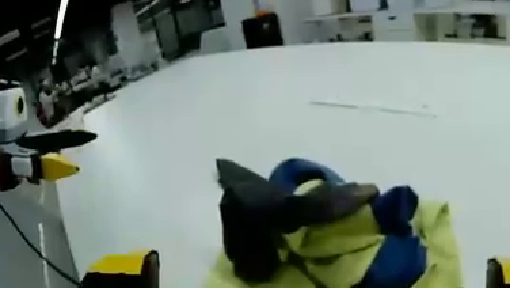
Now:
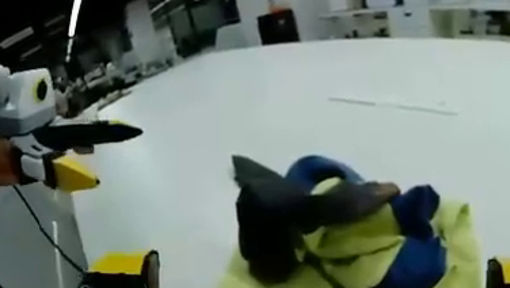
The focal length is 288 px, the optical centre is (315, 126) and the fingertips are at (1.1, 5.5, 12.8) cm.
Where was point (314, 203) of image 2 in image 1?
[295, 204]
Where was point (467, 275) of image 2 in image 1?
[447, 272]
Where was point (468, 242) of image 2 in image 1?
[448, 240]
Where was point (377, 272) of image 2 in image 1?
[358, 270]
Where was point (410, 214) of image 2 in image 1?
[389, 214]
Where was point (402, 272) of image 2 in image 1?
[382, 270]
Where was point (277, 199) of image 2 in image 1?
[260, 200]
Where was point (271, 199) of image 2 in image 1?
[254, 200]
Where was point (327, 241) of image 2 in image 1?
[309, 240]
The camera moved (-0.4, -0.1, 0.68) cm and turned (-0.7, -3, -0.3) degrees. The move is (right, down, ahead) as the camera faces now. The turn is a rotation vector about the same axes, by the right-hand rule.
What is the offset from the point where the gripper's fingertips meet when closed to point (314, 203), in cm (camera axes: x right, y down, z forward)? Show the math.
Same point in image 1: (295, 204)
Lens distortion: small
With the camera's turn undone = (295, 204) rotated by (0.7, 3, 0.3) degrees = (310, 200)
Disparity in x = 310 - 314 = -4 px, too small to triangulate
Depth ≈ 21.4 cm
Right of the camera = (x - centre x) * depth / focal length = (314 - 315) * 21.4 / 288 = -0.1 cm
Down from the camera = (y - centre y) * depth / focal length = (203 - 126) * 21.4 / 288 = 5.7 cm
Offset = (right, down, depth) - fingertips = (-0.1, 5.7, 21.4) - (1.1, 5.5, 12.8) = (-1.2, 0.2, 8.6) cm
Between the fingers? no
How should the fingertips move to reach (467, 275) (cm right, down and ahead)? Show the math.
Same point in image 1: (447, 272)
Lens distortion: too large to triangulate
Depth ≈ 19.5 cm
Right of the camera ≈ 12.8 cm
Down from the camera ≈ 12.5 cm
Offset = (right, down, depth) - fingertips = (12.8, 12.5, 19.5) - (1.1, 5.5, 12.8) = (11.7, 7.0, 6.7) cm
Between the fingers? no
